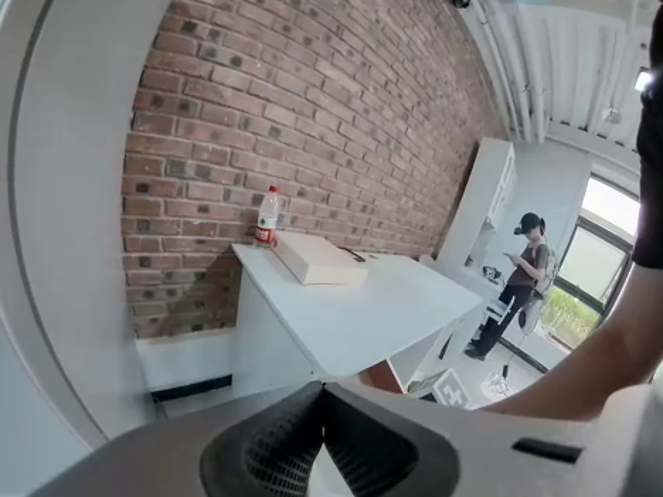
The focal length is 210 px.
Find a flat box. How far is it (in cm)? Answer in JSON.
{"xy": [316, 259], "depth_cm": 64.5}
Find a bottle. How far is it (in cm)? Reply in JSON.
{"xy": [271, 214], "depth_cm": 70.6}
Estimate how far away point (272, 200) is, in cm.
69.4
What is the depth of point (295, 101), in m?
0.607
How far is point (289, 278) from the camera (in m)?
0.630
